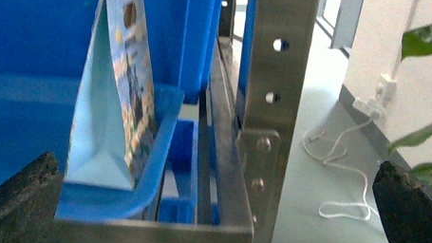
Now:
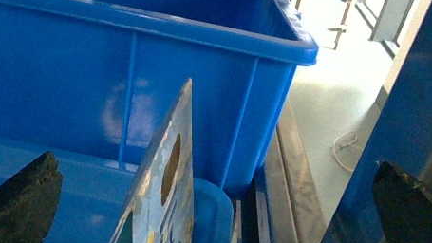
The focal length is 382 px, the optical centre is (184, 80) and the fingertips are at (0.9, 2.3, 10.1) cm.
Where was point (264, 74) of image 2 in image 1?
[197, 0]
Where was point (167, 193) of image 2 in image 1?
[128, 24]
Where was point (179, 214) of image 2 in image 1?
[141, 67]
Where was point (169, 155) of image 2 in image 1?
[127, 2]
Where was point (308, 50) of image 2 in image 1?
out of view
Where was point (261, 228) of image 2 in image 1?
[208, 113]
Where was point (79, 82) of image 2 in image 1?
[65, 21]
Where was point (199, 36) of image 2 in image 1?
out of view
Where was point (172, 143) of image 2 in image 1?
[128, 0]
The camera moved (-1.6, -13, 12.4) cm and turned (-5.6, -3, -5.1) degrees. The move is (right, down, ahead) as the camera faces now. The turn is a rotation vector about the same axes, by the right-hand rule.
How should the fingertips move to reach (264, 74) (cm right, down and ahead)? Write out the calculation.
In image 1: (197, 0)
Lens distortion: small
With the camera's turn undone = (197, 0) rotated by (5.6, 3, 5.1) degrees = (227, -38)
Disparity in y = -38 − 74 = -112 px
Pixels from centre = -38 − 80 = -118 px
Depth = (focal length × move down − pixels from centre × move ahead) ÷ disparity = (382 × (-13) − (-118) × 12.4) ÷ (-112) = (-4966 − (-1463.2)) ÷ (-112) = -3502.8 ÷ (-112) = 31.3 cm
Right of the camera = (x − centre x) × depth ÷ focal length = (264 − 184) × 31.3 ÷ 382 = 6.6 cm
Down from the camera = (y − centre y) × depth ÷ focal length = (74 − 80) × 31.3 ÷ 382 = -0.5 cm
Offset = (right, down, depth) − fingertips = (6.6, -0.5, 31.3) − (0.9, 2.3, 10.1) = (5.7, -2.8, 21.2) cm
Is that point where the fingertips would close? no
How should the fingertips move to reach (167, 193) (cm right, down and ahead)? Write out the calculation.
In image 1: (128, 24)
Lens distortion: small
With the camera's turn undone = (128, 24) rotated by (5.6, 3, 5.1) degrees = (154, -18)
Disparity in y = -18 − 193 = -211 px
Pixels from centre = -18 − 80 = -98 px
Depth = (focal length × move down − pixels from centre × move ahead) ÷ disparity = (382 × (-13) − (-98) × 12.4) ÷ (-211) = (-4966 − (-1215.2)) ÷ (-211) = -3750.8 ÷ (-211) = 17.8 cm
Right of the camera = (x − centre x) × depth ÷ focal length = (167 − 184) × 17.8 ÷ 382 = -0.8 cm
Down from the camera = (y − centre y) × depth ÷ focal length = (193 − 80) × 17.8 ÷ 382 = 5.3 cm
Offset = (right, down, depth) − fingertips = (-0.8, 5.3, 17.8) − (0.9, 2.3, 10.1) = (-1.7, 3.0, 7.7) cm
Is that point where the fingertips would close? no
